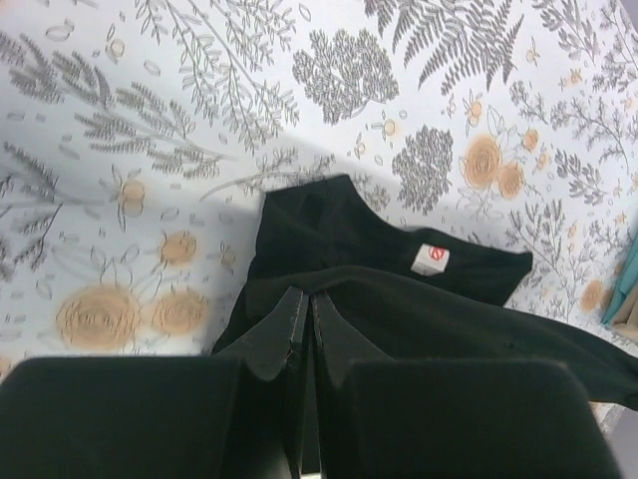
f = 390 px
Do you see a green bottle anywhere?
no
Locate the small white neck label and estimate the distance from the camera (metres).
(431, 259), 0.303 meters
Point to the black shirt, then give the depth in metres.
(399, 299), 0.237 meters
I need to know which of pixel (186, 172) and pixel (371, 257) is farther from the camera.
pixel (371, 257)
